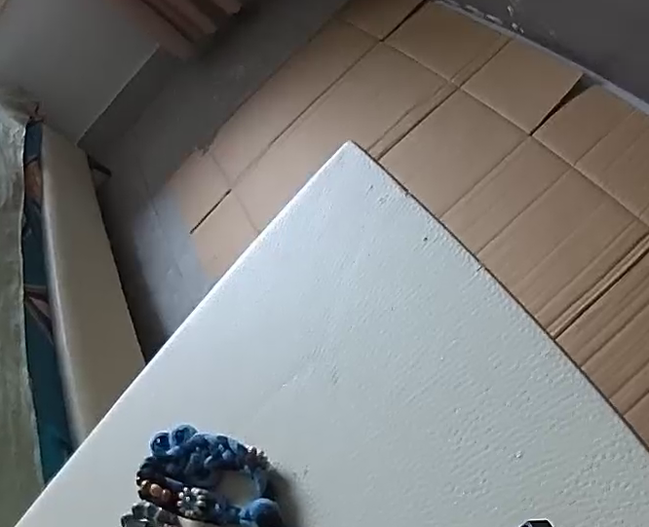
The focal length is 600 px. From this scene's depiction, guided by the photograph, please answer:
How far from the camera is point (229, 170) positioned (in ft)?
4.012

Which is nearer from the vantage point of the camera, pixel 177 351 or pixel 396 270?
pixel 396 270

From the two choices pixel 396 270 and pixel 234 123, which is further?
pixel 234 123

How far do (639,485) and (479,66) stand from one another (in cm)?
87.9

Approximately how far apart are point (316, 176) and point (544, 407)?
0.544 ft

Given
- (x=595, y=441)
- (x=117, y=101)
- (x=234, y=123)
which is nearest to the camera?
(x=595, y=441)

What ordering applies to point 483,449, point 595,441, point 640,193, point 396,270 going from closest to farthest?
point 595,441 < point 483,449 < point 396,270 < point 640,193

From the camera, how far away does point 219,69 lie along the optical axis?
1484 mm

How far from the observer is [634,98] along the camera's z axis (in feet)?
2.330

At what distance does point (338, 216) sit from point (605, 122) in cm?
60.6

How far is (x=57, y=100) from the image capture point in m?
1.558

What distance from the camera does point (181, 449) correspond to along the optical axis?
0.252m

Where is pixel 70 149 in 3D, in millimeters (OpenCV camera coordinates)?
(-665, -324, 1482)

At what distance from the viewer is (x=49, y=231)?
1031 mm

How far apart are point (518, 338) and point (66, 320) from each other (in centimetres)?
78.4

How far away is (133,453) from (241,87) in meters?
1.193

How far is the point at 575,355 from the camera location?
1.997 ft

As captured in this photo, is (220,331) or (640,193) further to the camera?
(640,193)

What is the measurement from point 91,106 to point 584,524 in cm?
173.9

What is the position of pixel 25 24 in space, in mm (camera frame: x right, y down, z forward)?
(-787, -678, 1392)

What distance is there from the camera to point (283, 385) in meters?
0.250

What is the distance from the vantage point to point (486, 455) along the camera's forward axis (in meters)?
0.180

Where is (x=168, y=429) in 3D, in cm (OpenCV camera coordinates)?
(-7.9, 8.1, 28.6)
